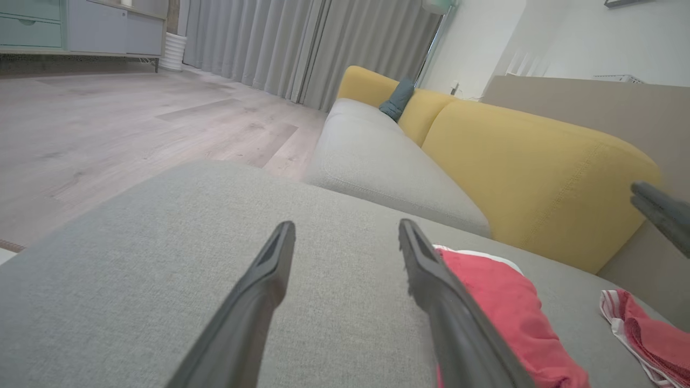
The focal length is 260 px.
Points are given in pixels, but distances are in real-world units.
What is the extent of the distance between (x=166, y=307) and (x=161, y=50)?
3243mm

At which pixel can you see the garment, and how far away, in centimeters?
(501, 301), 24.5 centimeters

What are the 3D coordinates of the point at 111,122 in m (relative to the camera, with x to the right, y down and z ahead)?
(-1.193, -0.427, 1.299)

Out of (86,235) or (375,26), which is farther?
(375,26)

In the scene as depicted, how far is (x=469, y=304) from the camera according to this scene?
0.066m

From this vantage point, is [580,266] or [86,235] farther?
[580,266]

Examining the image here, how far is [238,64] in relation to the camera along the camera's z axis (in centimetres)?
350.4

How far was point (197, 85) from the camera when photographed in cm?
263.7

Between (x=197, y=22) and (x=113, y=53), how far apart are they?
5.784ft

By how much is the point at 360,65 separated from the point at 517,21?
87.75 inches

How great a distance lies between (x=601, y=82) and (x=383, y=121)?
118.6 centimetres

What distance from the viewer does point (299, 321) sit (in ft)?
0.775

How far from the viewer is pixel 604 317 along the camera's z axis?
0.400 metres

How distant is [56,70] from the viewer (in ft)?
5.550

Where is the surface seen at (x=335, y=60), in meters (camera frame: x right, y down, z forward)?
(-0.126, -1.952, 3.506)

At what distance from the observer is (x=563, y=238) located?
2.280 feet

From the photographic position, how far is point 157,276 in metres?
0.233
